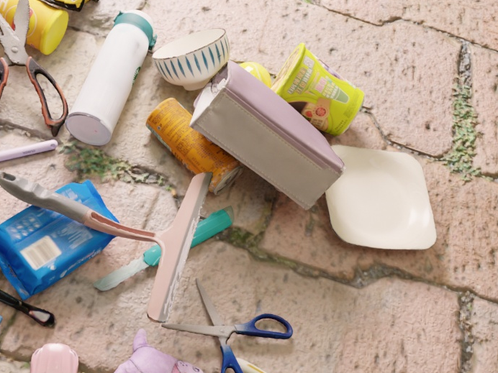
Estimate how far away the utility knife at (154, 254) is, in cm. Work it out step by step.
Edge pixels: (96, 288), (233, 213)
Real size parallel to the image plane ≈ 20.4 cm
Size in pixels = sqrt((233 - 96)^2 + (288 - 213)^2) = 156 px
Focal length ≈ 660 px
Depth = focal length * real size / size in pixels = 660 * 20.4 / 156 = 86.3 cm
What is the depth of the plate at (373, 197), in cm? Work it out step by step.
Edge pixels: (325, 197), (429, 197)
Real size parallel to the image plane ≈ 15.0 cm
Size in pixels = 429 - 325 = 104 px
Depth = focal length * real size / size in pixels = 660 * 15.0 / 104 = 95.2 cm
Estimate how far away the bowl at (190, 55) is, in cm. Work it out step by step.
Edge pixels: (151, 58), (229, 58)
Real size parallel to the image plane ≈ 11.6 cm
Size in pixels = 229 - 151 = 78 px
Depth = focal length * real size / size in pixels = 660 * 11.6 / 78 = 98.2 cm
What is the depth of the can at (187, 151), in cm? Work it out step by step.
Edge pixels: (155, 107), (230, 183)
Real size parallel to the image plane ≈ 15.0 cm
Size in pixels = sqrt((230 - 155)^2 + (183 - 107)^2) = 107 px
Depth = focal length * real size / size in pixels = 660 * 15.0 / 107 = 92.5 cm
